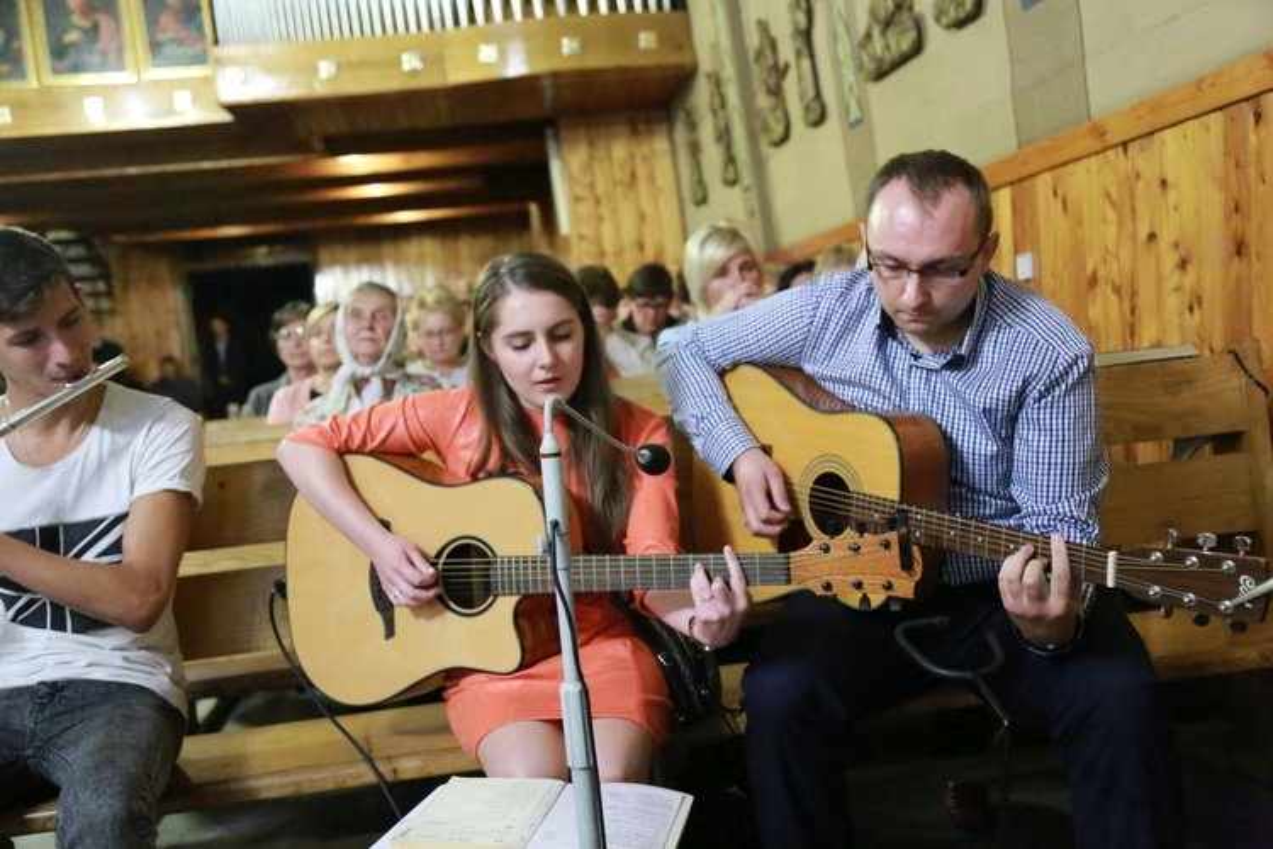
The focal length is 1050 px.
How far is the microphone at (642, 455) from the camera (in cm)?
117.3
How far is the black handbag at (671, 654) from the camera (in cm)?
191.3
